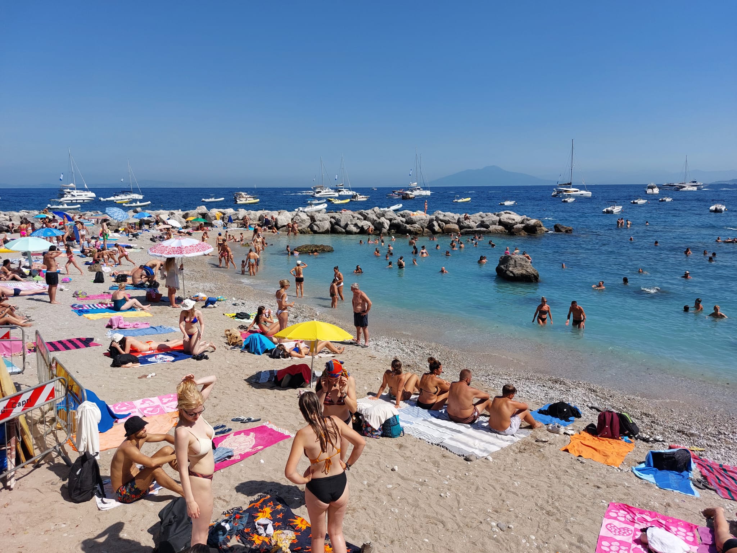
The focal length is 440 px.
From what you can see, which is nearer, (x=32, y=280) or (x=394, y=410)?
(x=394, y=410)

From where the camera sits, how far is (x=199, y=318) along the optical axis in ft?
32.9

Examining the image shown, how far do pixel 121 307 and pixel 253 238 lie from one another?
643 inches

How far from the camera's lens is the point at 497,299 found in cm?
1872

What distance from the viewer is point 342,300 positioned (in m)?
17.5

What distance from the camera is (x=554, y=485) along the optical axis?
5867 mm

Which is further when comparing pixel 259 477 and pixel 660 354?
pixel 660 354

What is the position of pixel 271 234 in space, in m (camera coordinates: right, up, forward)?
(-8.57, 3.69, 39.41)

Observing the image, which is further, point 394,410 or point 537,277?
point 537,277

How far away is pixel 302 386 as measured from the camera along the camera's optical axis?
8742 millimetres

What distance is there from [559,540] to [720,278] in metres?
24.6

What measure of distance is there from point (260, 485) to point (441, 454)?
2.72m

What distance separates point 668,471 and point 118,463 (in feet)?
23.4

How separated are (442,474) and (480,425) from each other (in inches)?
73.5

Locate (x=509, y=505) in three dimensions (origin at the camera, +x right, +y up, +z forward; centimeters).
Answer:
(170, -276, 536)

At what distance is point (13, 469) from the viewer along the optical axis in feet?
15.4

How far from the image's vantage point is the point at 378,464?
607 cm

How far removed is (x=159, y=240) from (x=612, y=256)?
30453mm

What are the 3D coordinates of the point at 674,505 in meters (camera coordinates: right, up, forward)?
(3.83, -2.86, 5.55)

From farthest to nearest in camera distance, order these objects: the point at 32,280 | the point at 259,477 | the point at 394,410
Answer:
the point at 32,280, the point at 394,410, the point at 259,477

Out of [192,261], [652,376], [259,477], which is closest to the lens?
[259,477]

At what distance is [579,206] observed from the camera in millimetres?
79500

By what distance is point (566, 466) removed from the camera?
21.1ft
